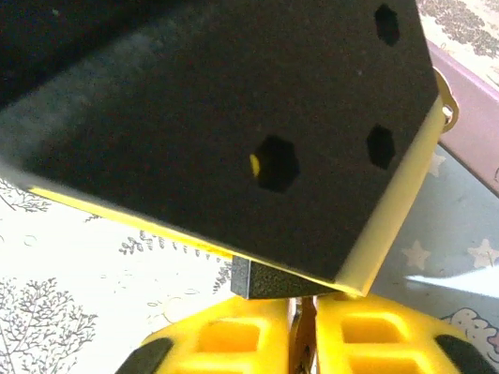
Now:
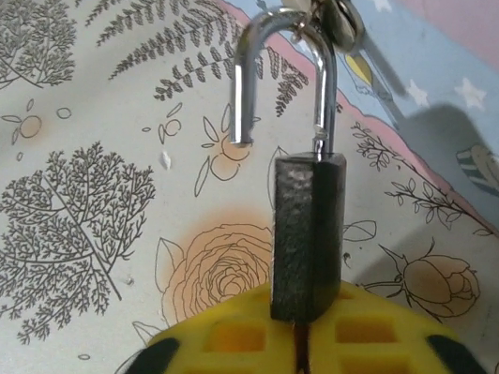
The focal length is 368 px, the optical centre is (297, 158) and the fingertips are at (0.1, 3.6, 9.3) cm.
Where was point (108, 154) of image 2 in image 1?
[61, 290]
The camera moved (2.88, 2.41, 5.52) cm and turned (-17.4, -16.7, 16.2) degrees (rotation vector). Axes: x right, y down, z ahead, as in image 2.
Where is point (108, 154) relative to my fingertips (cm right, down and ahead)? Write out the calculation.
Same point in image 1: (61, 290)
Lens distortion: small
With the camera's turn undone = (61, 290) rotated by (17.4, 16.7, -16.2) degrees = (224, 202)
Parallax in x = 224 - 108 = 116 px
Pixels from centre = 224 - 297 = -73 px
Depth = (focal length * move right - pixels from centre * move ahead) / parallax = (368 * 2.88 - (-73) * 5.52) / 116 = (1059.84 - (-402.96)) / 116 = 1462.8 / 116 = 12.6 cm
Right of the camera = (x - centre x) * depth / focal length = (108 - 297) * 12.6 / 368 = -6.5 cm
Down from the camera = (y - centre y) * depth / focal length = (154 - 158) * 12.6 / 368 = -0.1 cm
From the fingertips = (right, down, depth) - fingertips = (-6.5, -0.1, 12.6) - (0.1, 3.6, 9.3) = (-6.6, -3.7, 3.3) cm
Is that point where the fingertips would close? no
